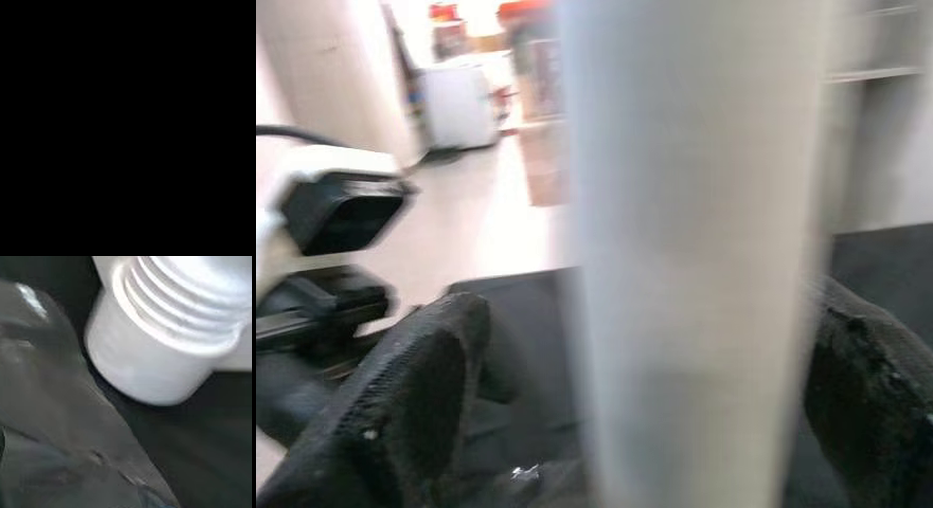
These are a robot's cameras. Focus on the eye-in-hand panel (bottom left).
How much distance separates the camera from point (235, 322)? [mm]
It's 186 millimeters away.
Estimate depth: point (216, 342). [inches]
Roughly 7.5 inches from the viewpoint.
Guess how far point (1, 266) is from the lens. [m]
It's about 0.237 meters away.
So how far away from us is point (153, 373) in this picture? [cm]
The depth is 19.9 centimeters.
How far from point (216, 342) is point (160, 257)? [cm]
~3.9 centimeters
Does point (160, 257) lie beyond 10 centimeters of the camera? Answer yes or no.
Yes
